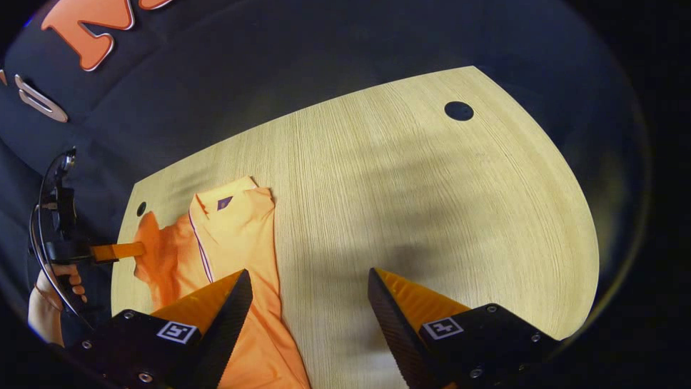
Check whether the distance from the camera to the point at (183, 65) exceeds 49 cm. (Y/N) N
how far away is the point at (401, 33) from the camera in this shot
[centimetres] Number only. 29.2
Estimate the distance between the camera and the point at (462, 118). [centimetres] Number only. 34.2
Given the point at (357, 113) and the point at (420, 138), return the one closer to the camera. point at (420, 138)
Who's farther from the camera here, the point at (198, 24) or the point at (472, 313)? point at (198, 24)
Compute the norm of the vector from the point at (472, 313) to the point at (462, 118). [centimetres] Number only. 36.5
Give an estimate of the distance between the point at (357, 113) and the point at (420, 138). [centimetres] Number only. 13.8
